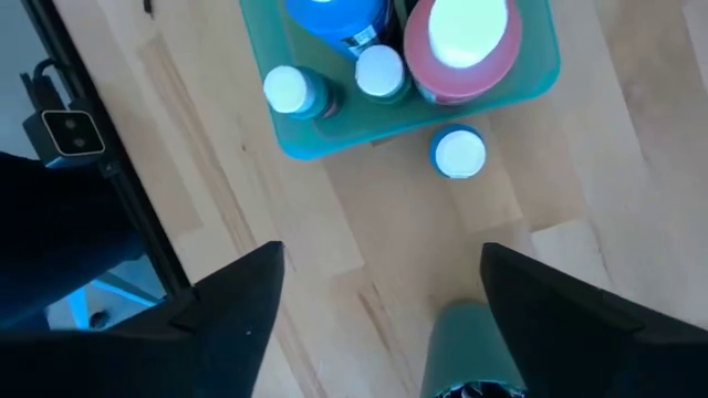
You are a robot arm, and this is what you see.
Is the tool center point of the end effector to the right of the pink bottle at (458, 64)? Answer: No.
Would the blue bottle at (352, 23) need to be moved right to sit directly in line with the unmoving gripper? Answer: Yes.
